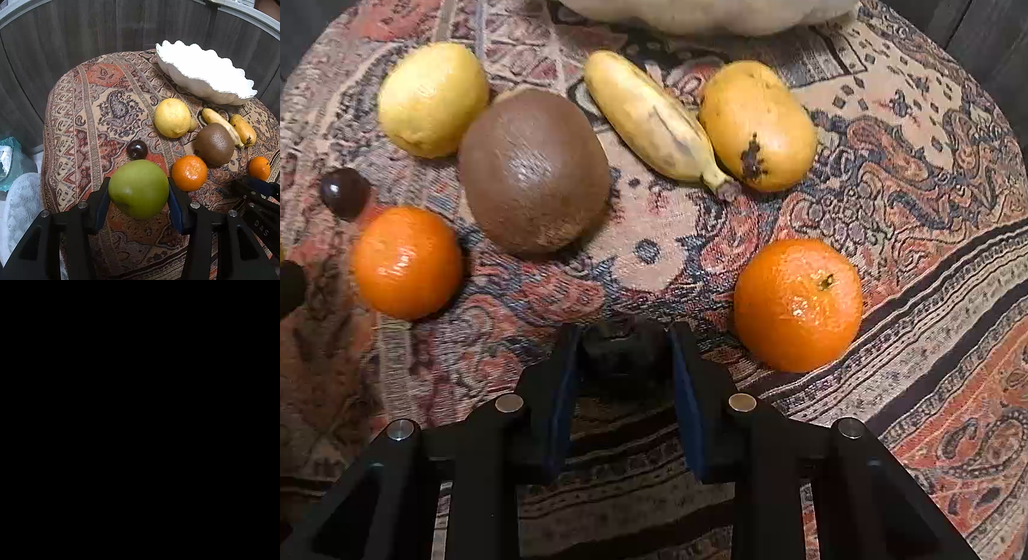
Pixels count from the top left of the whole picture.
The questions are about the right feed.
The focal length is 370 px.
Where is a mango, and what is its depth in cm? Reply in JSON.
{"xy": [758, 124], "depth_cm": 13.2}
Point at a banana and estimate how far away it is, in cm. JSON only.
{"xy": [654, 118], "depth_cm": 14.9}
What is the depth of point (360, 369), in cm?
12.6
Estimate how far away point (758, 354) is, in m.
0.114
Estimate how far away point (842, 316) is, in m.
0.100
